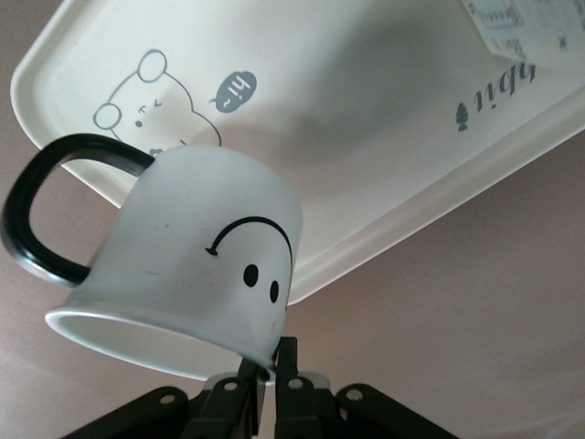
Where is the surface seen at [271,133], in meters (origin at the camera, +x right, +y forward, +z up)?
(-0.014, 0.209, 0.053)

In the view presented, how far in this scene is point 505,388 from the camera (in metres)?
0.370

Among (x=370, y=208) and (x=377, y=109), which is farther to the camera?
(x=370, y=208)

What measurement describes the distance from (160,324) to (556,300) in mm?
324

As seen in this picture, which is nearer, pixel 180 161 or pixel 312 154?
pixel 180 161

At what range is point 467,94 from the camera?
0.197 m

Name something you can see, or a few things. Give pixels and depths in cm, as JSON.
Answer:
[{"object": "cream rectangular tray", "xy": [384, 165], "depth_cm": 22.1}, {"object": "small white mug", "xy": [202, 248], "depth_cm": 12.1}]

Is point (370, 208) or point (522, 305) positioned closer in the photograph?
point (370, 208)

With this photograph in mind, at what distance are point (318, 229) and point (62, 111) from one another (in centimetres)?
17.0

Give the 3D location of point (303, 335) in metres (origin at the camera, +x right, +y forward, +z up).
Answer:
(0.008, 0.316, -0.100)

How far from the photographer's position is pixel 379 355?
1.095 feet

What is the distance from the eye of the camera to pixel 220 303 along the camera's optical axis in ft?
0.376

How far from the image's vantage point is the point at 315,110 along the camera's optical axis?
20.2 cm

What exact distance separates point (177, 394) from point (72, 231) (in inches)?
7.45

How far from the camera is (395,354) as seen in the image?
333 mm

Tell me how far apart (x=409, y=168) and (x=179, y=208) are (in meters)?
0.151

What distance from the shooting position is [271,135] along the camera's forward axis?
0.688ft

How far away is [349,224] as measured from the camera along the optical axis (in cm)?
24.6
